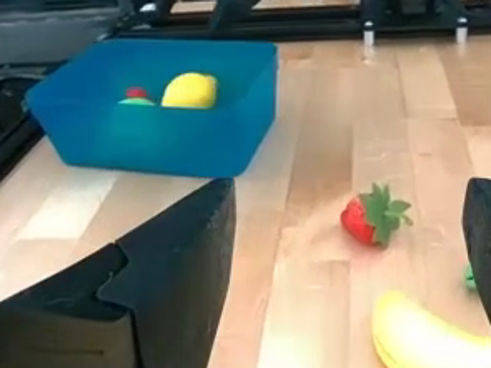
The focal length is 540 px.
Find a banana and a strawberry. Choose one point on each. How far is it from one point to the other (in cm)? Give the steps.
Banana: at (445, 362), depth: about 24.1 cm
Strawberry: at (375, 212), depth: about 33.3 cm
Offset across the image: about 5.4 cm
Depth offset = 33.3 - 24.1 = 9.2 cm
Straight-line distance = sqrt(offset across the image^2 + depth offset^2) = sqrt(5.4^2 + 9.2^2) = 10.7 cm
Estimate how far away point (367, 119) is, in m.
0.482
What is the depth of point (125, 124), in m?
0.406
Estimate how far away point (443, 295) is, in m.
0.305
